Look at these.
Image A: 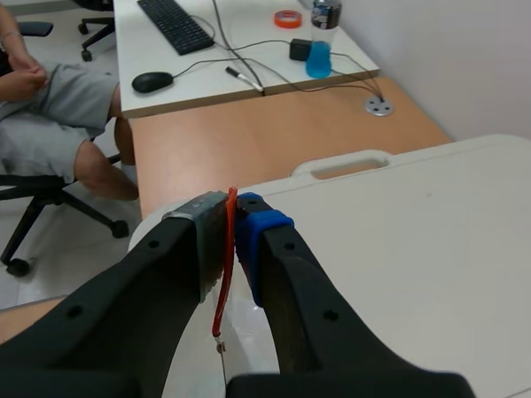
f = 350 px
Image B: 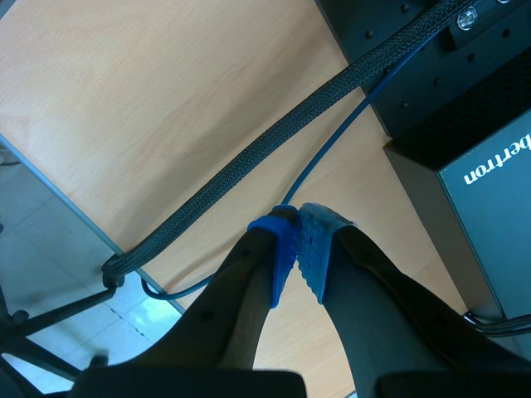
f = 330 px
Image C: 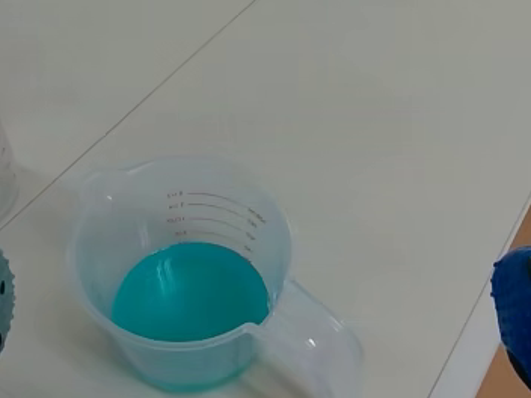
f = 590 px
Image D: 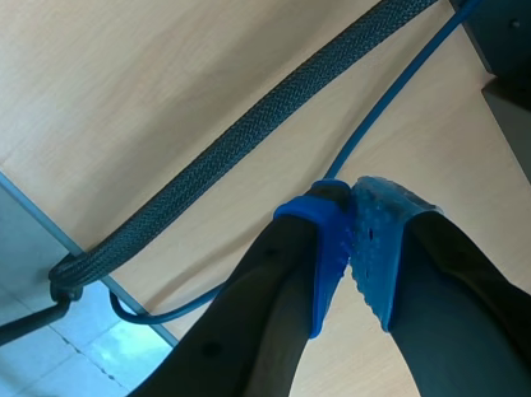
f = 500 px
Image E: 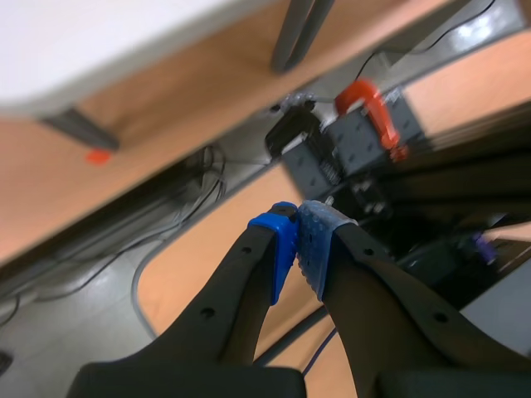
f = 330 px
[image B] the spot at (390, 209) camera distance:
29.0 centimetres
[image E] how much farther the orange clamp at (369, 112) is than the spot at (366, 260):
33.0 centimetres
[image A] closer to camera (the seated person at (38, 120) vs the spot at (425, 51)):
the spot at (425, 51)
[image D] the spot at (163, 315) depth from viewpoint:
30.2 centimetres
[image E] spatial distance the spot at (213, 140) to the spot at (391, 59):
108.1 centimetres
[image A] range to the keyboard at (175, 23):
106.4 centimetres
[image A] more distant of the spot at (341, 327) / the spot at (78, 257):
the spot at (78, 257)
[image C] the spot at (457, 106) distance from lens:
44.3 centimetres
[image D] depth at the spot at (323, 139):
26.5 centimetres
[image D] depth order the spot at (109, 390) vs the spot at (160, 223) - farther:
the spot at (109, 390)
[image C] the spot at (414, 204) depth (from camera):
38.9 centimetres
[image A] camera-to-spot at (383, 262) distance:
35.7 centimetres
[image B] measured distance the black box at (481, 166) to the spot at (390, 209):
9.6 centimetres
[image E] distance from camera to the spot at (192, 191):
66.7 centimetres
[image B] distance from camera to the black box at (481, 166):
20.2 centimetres
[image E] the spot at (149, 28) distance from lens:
18.5 centimetres
